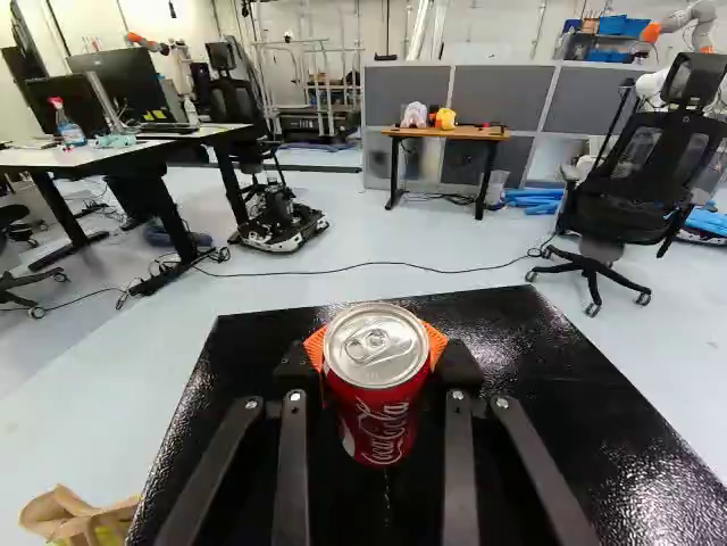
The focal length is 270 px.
The depth of the point at [375, 117] is 2.69 m.
From the camera's viewpoint, the closer of the point at [352, 165] and the point at [512, 431] is the point at [512, 431].
Comparing the point at [205, 311] with the point at [460, 151], the object at greater depth is the point at [460, 151].
The point at [205, 311] lies at a distance from the point at [375, 117] of about 2.37 m.
In this photo, of the point at [404, 154] and the point at [353, 439], the one closer to the camera is the point at [353, 439].
The straight-line distance between the point at [352, 165] and the point at [404, 154] is 1.37 m.
